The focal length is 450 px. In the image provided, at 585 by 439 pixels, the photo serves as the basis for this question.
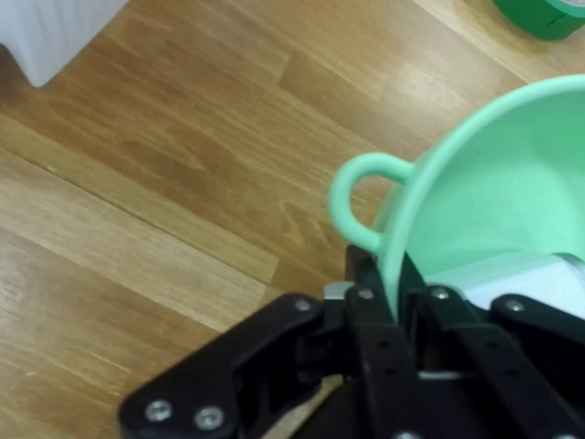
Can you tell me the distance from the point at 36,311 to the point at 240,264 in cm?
8.1

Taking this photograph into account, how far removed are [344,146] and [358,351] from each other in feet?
0.511

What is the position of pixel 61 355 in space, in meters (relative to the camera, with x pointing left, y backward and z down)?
(0.087, -0.170, 0.051)

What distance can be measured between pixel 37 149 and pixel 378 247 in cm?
14.2

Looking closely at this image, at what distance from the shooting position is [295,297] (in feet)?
0.398

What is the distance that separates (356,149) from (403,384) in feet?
0.554

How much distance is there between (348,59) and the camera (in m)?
0.249

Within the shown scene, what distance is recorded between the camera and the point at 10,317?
0.168m

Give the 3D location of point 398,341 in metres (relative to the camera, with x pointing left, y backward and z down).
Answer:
(-0.023, -0.098, 0.027)

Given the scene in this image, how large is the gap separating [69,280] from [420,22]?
243 mm

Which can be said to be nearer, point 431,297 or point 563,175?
point 431,297

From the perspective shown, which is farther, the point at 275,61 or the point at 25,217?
the point at 275,61

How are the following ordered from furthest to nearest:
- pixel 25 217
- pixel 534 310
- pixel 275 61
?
pixel 275 61 > pixel 25 217 > pixel 534 310

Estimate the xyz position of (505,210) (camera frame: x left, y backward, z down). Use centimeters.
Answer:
(-9.6, -20.0, -0.4)

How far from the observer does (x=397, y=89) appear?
25.6 cm

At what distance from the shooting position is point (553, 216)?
20.3cm

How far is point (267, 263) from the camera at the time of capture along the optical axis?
0.677 ft

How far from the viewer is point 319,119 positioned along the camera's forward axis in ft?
0.764

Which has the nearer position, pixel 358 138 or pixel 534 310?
pixel 534 310

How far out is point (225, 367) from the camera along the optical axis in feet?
0.313

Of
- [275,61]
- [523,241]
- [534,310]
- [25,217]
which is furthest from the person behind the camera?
[275,61]

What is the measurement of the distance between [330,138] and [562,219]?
11.6cm

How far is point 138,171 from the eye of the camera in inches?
7.72
